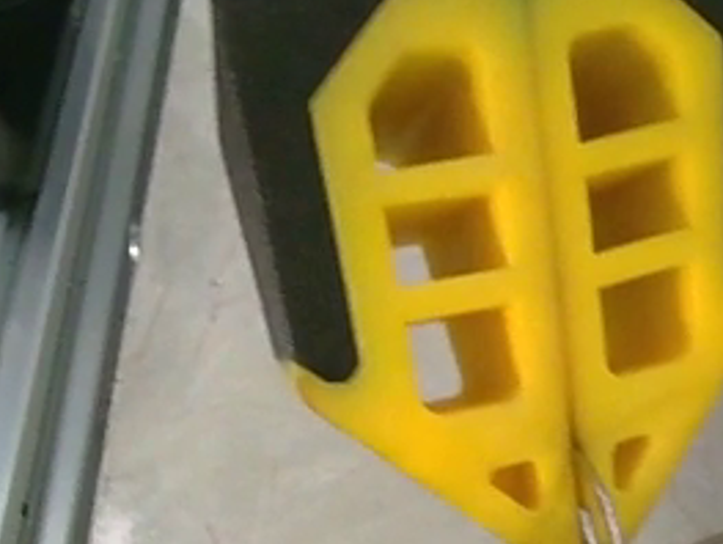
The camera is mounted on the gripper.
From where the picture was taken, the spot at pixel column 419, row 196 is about 10 centimetres away.
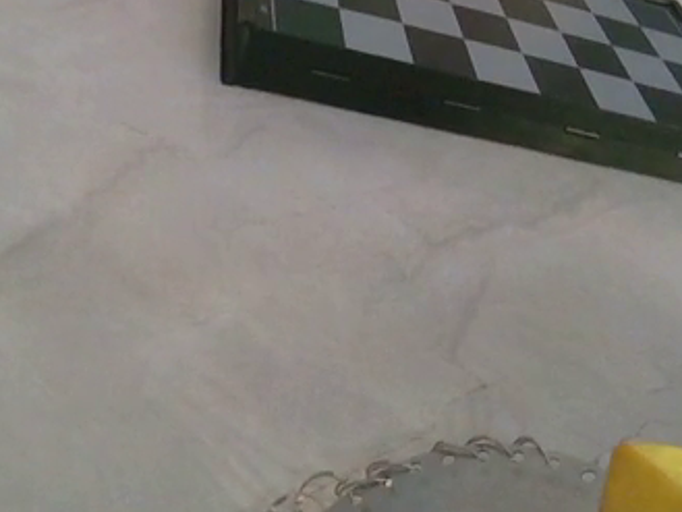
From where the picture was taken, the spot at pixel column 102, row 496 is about 27 centimetres away.
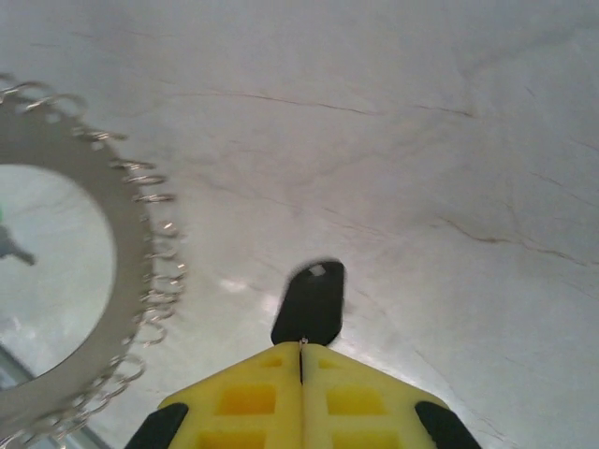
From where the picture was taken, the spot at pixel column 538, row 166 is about 15 centimetres away.
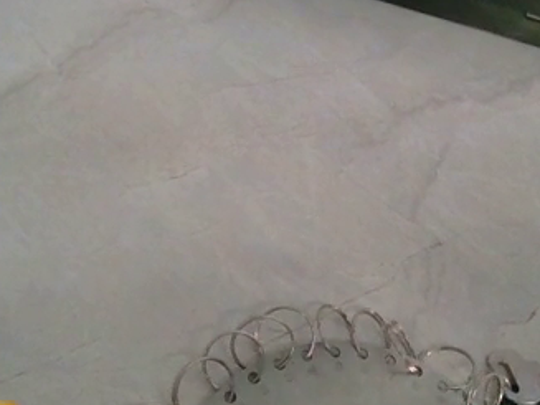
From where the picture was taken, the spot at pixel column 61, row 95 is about 28 centimetres away.
